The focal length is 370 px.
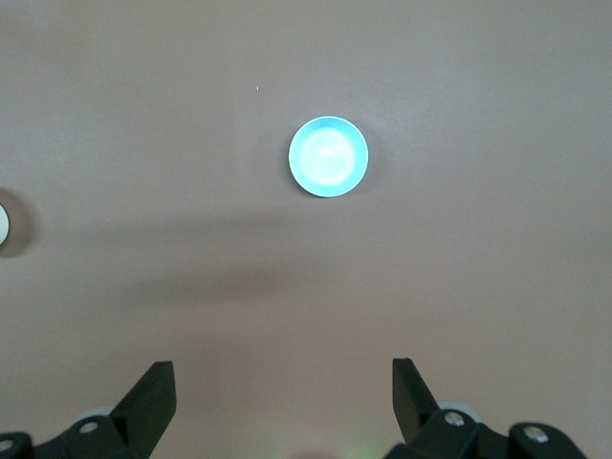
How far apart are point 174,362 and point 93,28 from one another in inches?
22.30

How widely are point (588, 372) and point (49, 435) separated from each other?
1.006 metres

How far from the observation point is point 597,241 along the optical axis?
61.9 cm

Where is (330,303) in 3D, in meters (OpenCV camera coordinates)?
(0.038, 0.126, 0.643)

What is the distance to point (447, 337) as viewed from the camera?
2.143 ft

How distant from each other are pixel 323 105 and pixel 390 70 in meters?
0.117

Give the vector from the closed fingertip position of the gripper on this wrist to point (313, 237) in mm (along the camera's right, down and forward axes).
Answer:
(19, -49, 458)

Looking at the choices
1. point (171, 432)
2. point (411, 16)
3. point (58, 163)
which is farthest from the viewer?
point (171, 432)

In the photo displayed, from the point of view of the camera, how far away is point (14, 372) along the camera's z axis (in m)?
0.670

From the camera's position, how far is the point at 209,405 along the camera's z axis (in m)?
0.681

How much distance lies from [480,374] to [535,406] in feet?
0.412

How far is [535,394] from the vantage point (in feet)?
2.207

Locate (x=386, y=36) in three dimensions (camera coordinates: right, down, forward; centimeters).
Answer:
(12.0, -29.8, 56.3)

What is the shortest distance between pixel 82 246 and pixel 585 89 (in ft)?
2.816

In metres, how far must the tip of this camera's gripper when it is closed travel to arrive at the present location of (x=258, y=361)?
0.536

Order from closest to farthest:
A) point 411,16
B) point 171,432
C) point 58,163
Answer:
point 411,16, point 58,163, point 171,432

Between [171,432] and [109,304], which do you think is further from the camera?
[171,432]

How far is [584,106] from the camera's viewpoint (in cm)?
57.9

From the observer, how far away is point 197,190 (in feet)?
1.996

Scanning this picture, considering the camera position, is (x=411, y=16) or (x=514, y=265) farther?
(x=514, y=265)

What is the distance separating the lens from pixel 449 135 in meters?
0.590

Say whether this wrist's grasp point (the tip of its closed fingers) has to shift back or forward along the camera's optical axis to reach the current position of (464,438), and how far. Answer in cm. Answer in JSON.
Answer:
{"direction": "back", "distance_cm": 6.8}

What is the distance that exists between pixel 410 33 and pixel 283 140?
25.3 cm

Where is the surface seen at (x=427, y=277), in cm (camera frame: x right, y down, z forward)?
(20.5, 8.0, 63.4)

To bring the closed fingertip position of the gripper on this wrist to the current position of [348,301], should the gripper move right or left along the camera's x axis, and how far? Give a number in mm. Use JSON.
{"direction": "right", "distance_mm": 80}

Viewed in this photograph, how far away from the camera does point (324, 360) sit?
2.174ft

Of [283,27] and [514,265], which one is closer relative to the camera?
[283,27]
